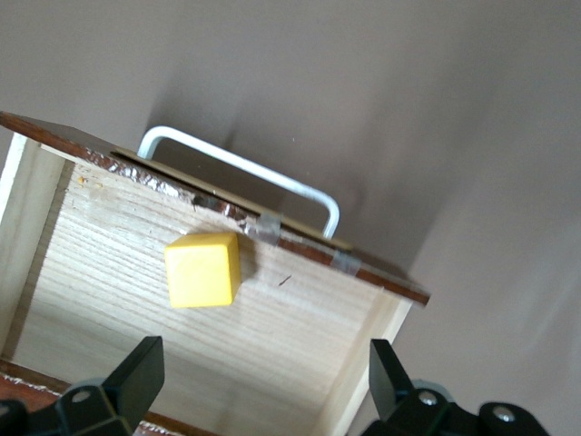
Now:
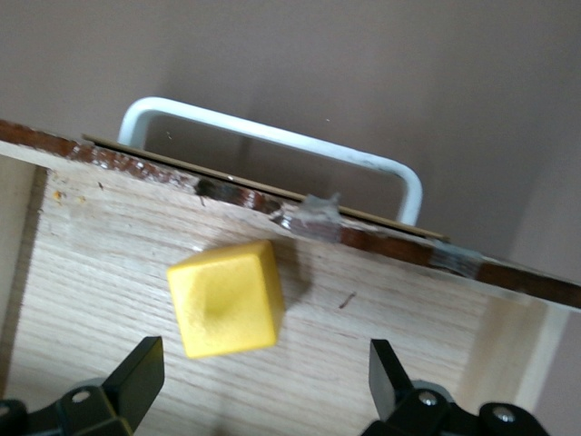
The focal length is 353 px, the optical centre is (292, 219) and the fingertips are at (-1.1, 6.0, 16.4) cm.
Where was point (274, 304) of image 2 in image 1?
[233, 278]
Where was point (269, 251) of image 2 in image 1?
[234, 241]
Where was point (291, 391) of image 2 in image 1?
[239, 337]
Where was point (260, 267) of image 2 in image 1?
[227, 254]
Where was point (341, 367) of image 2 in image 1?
[275, 325]
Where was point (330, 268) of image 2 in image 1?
[276, 257]
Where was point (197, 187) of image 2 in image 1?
[193, 201]
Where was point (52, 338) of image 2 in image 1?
[66, 283]
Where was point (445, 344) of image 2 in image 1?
[347, 316]
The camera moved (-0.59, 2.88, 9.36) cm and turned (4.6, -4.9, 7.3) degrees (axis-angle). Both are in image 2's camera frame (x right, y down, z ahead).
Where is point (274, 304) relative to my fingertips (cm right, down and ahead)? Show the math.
Same point in image 1: (233, 278)
Lens distortion: small
With the camera's turn undone = (233, 278) rotated by (-4.6, 4.9, -7.3) degrees = (273, 312)
Parallax in y = 312 - 304 = 8 px, too small to triangulate
Depth by eye: about 18.9 cm
Right of the camera = (x - centre x) * depth / focal length = (274 - 292) * 18.9 / 353 = -1.0 cm
Down from the camera = (y - centre y) * depth / focal length = (304 - 219) * 18.9 / 353 = 4.6 cm
Offset = (right, down, depth) - fingertips = (-1.0, 4.6, 18.9) - (-1.1, 6.0, 16.4) = (0.1, -1.4, 2.5) cm
Between the fingers? no
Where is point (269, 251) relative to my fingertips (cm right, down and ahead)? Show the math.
Same point in image 1: (234, 241)
Lens distortion: small
With the camera's turn undone = (234, 241) rotated by (-4.6, 4.9, -7.3) degrees = (269, 275)
Parallax in y = 275 - 251 = 24 px
Pixels from centre = 275 - 219 = 56 px
Depth = (focal length * move down - pixels from centre * move ahead) / parallax = (353 * 2.88 - 56 * 9.36) / 24 = (1016.64 - 524.16) / 24 = 492.48 / 24 = 20.5 cm
Right of the camera = (x - centre x) * depth / focal length = (269 - 292) * 20.5 / 353 = -1.3 cm
Down from the camera = (y - centre y) * depth / focal length = (251 - 219) * 20.5 / 353 = 1.9 cm
Offset = (right, down, depth) - fingertips = (-1.3, 1.9, 20.5) - (-1.1, 6.0, 16.4) = (-0.2, -4.1, 4.1) cm
Between the fingers? no
